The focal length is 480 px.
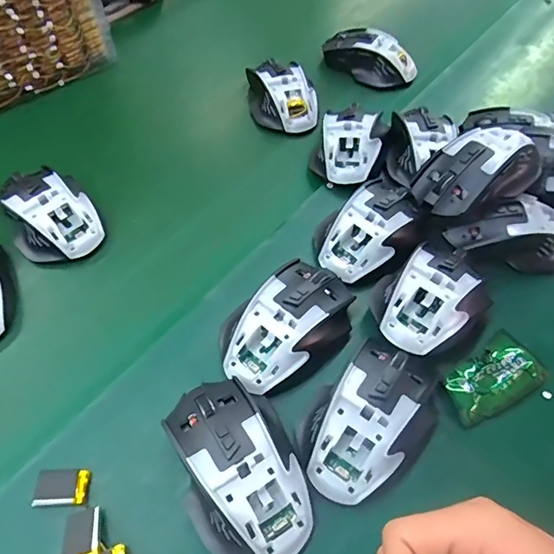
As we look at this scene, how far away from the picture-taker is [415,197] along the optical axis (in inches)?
16.85

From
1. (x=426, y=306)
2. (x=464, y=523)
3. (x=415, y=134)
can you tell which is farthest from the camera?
(x=415, y=134)

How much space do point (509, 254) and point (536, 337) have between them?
2.95 inches

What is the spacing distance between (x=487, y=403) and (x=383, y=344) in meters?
0.085

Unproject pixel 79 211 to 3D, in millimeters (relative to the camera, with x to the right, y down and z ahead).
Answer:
(-176, -58, 427)

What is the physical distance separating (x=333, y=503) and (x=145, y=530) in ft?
0.392

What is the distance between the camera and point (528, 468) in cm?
33.7

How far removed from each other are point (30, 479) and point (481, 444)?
1.001ft

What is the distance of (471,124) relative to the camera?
0.504 metres

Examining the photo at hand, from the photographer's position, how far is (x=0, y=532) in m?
0.294

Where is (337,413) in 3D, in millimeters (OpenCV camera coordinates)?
(40, 89, 312)

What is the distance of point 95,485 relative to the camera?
31.2cm

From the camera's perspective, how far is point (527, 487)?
13.02 inches

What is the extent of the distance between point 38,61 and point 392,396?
520 mm

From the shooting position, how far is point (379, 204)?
1.340 ft

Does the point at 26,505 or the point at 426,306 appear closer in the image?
the point at 26,505

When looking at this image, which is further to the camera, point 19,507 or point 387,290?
point 387,290

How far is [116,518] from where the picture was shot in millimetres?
304

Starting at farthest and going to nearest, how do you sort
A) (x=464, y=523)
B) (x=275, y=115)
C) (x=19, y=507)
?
(x=275, y=115) → (x=19, y=507) → (x=464, y=523)

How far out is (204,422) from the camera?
308 mm

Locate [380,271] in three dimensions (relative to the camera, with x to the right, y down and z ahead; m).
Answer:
(0.088, -0.005, 0.405)

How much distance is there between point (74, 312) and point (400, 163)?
340 mm

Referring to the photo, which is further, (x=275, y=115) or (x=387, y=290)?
(x=275, y=115)
